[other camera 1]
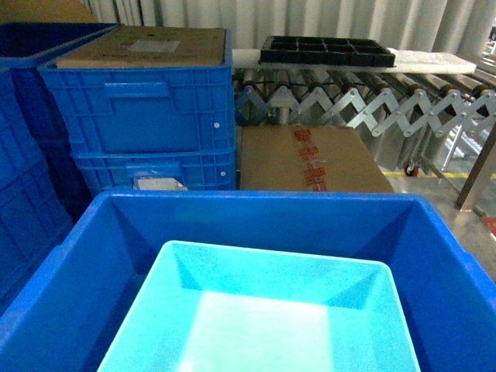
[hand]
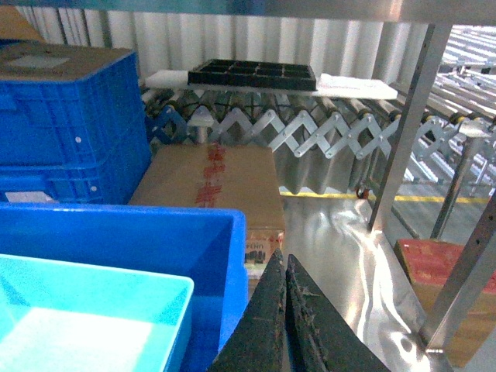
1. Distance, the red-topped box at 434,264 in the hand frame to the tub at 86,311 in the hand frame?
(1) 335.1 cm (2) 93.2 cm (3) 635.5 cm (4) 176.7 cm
(2) 93.2 cm
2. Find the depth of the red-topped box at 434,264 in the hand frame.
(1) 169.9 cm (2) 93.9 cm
(2) 93.9 cm
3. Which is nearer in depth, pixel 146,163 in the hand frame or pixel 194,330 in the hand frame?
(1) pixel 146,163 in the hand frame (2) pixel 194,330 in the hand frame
(2) pixel 194,330 in the hand frame
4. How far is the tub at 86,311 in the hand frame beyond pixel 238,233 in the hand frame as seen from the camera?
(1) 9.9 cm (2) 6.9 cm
(2) 6.9 cm
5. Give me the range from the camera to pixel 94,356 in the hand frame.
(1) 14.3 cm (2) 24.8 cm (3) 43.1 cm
(3) 43.1 cm
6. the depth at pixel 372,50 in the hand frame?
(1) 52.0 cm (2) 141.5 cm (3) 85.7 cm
(2) 141.5 cm
